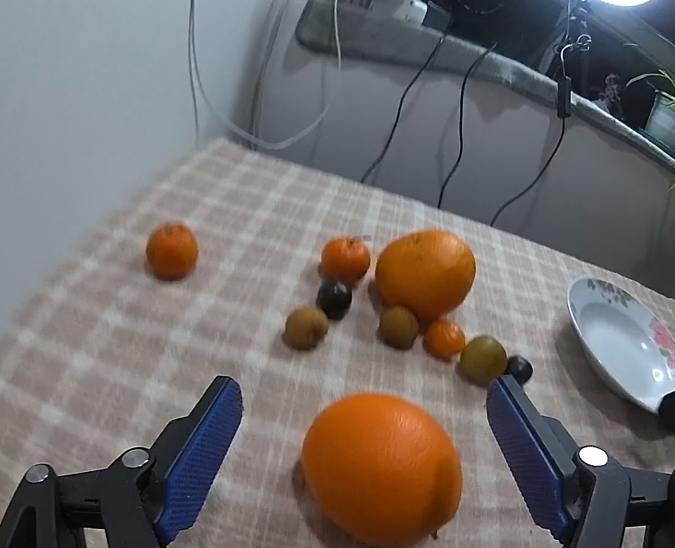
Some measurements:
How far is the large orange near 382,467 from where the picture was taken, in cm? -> 12.8 centimeters.
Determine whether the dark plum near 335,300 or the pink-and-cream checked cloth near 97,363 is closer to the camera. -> The pink-and-cream checked cloth.
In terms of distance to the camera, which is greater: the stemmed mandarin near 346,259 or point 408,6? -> Point 408,6.
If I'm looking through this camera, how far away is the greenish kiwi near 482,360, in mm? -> 231 millimeters.
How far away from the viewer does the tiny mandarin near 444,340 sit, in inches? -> 9.7 inches.
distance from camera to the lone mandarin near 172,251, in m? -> 0.240 meters.
